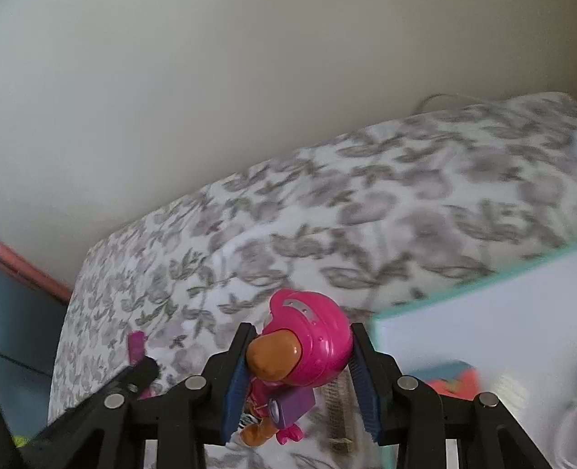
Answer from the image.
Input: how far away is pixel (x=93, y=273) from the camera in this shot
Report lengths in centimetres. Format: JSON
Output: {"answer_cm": 64}
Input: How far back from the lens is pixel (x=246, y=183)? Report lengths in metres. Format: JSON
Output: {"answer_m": 0.46}
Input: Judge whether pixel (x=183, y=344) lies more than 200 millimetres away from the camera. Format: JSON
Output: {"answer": true}
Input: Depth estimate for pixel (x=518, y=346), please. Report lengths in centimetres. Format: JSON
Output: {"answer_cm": 16}
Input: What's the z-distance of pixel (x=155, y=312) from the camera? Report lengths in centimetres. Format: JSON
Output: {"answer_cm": 41}
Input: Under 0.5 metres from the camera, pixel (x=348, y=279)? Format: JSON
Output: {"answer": true}
